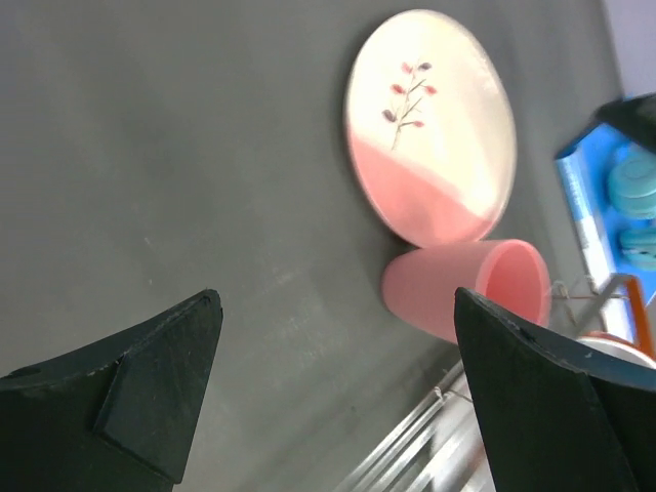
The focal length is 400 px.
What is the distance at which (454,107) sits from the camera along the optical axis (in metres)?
0.372

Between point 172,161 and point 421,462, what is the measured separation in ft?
1.067

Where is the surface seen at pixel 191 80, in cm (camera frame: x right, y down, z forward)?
(-8.8, -10.3, 24.7)

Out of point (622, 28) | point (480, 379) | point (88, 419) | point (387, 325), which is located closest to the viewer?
point (88, 419)

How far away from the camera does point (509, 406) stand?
9.9 centimetres

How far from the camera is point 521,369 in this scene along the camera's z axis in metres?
0.093

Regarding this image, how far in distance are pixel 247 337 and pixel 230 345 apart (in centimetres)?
1.3

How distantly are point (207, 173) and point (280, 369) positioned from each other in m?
0.142

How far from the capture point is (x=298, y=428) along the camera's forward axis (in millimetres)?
289

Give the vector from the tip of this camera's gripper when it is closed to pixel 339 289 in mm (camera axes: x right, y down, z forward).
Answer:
(4, 14, 160)

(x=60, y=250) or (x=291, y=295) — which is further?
(x=291, y=295)

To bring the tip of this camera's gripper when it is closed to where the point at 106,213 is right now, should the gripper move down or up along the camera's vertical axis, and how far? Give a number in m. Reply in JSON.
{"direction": "up", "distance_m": 0.038}

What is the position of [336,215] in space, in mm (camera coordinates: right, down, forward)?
(3, -24, 307)

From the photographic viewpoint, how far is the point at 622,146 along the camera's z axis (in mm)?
559

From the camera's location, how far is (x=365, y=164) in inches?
12.27

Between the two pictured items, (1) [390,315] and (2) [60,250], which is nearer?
(2) [60,250]

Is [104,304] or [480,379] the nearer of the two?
[480,379]

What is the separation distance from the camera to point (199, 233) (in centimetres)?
25.0

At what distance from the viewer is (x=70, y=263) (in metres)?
0.213

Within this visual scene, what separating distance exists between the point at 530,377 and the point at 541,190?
1.441ft

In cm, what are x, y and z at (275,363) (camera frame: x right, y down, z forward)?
(-4.0, 8.1, 27.9)

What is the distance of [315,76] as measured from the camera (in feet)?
0.970

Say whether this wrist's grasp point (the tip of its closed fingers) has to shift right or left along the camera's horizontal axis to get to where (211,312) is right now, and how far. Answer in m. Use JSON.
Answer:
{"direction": "left", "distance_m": 0.043}

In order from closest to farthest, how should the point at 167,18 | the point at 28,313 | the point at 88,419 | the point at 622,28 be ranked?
the point at 88,419 → the point at 28,313 → the point at 167,18 → the point at 622,28

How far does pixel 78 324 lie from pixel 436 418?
296 millimetres

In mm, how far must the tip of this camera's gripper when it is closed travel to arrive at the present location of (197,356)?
52

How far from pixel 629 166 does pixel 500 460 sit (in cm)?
55.6
